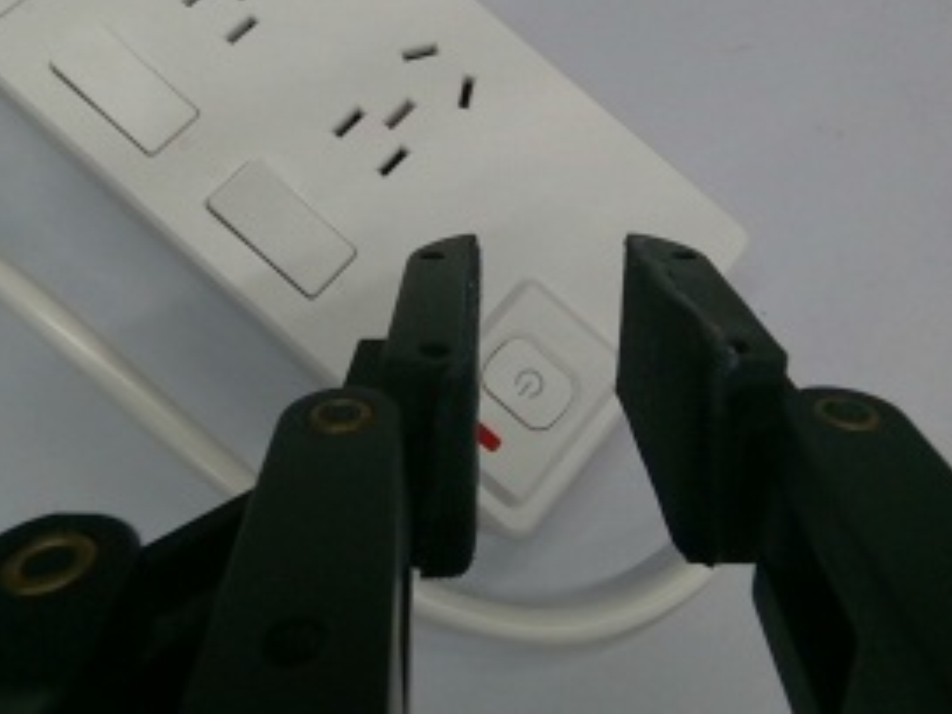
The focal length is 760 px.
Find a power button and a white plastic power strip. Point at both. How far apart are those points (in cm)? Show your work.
Power button: pixel (530, 383), depth ~ 15.1 cm
White plastic power strip: pixel (250, 57), depth ~ 16.3 cm
Offset in the image plane ~ 9.1 cm
Depth offset = 16.3 - 15.1 = 1.2 cm
Distance = sqrt(offset in the image plane**2 + depth offset**2) = sqrt(9.1**2 + 1.2**2) = 9.2 cm
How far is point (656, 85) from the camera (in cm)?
20.3
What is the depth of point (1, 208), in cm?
17.1
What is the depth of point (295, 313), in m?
0.150
